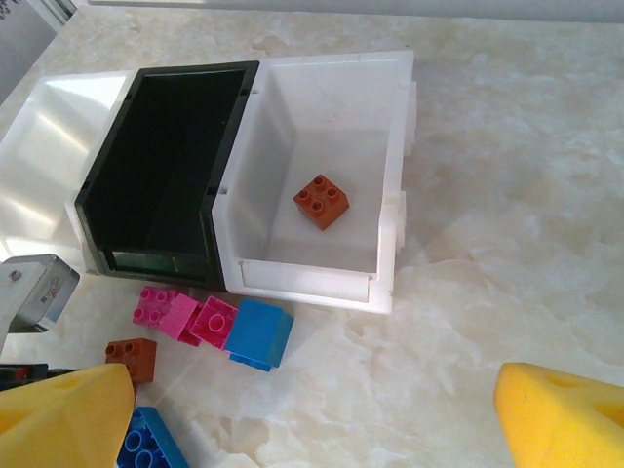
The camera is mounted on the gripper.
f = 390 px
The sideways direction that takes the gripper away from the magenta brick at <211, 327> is right.
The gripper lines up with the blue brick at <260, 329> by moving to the left.
